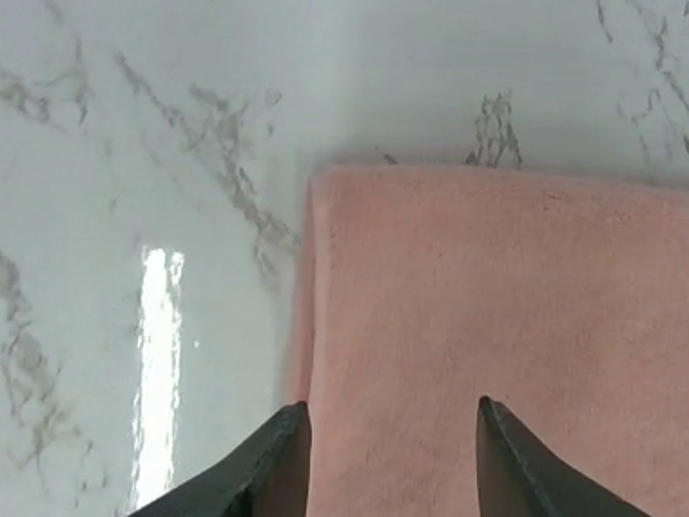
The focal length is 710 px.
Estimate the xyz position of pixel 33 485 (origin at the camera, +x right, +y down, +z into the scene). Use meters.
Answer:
(-0.124, 0.090, 0.283)

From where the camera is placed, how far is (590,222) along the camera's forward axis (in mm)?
282

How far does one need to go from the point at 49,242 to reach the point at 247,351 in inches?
3.29

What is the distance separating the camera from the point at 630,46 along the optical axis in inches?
11.11

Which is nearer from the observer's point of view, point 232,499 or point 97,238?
point 232,499

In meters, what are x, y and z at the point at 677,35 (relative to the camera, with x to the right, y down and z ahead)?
(0.133, -0.089, 0.283)

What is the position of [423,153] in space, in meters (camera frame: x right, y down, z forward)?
(0.031, -0.041, 0.281)

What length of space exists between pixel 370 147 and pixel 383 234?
0.111 ft

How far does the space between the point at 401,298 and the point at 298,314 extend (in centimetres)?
4.1

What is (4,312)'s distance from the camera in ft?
0.91

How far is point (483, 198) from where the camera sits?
278 millimetres

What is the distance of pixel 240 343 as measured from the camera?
0.928ft

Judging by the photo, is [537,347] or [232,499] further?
[537,347]

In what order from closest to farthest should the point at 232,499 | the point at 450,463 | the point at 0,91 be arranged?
the point at 232,499
the point at 0,91
the point at 450,463

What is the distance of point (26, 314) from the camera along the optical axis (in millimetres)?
277

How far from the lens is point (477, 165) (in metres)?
0.28

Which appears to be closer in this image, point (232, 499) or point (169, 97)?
point (232, 499)

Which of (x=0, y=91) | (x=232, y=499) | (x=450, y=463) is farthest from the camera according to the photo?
(x=450, y=463)

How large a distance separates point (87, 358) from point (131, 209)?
6.0 cm

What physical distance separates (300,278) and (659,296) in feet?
0.48

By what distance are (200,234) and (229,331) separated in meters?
0.04

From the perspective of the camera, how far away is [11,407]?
28.0 centimetres

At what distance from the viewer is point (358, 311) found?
0.28 m
